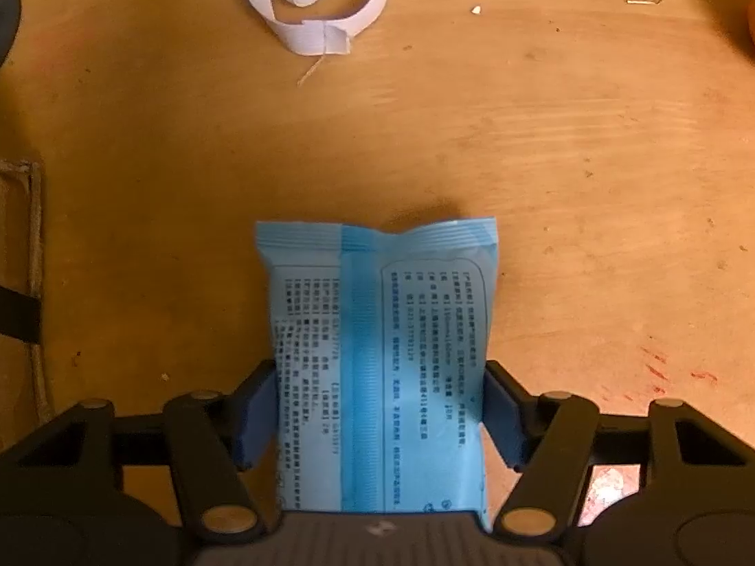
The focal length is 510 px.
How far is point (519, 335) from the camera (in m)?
0.17
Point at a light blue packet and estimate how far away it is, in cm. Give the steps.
Location: (378, 323)
Edge pixels: (277, 372), (483, 368)
Size in pixels = √((483 − 277)² + (372 − 368)²) = 206 px
True size ≈ 5.5 cm
Distance = focal length × true size ÷ size in pixels = 510 × 5.5 ÷ 206 = 13.6 cm
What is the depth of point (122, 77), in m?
0.19
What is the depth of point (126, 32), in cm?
19.4
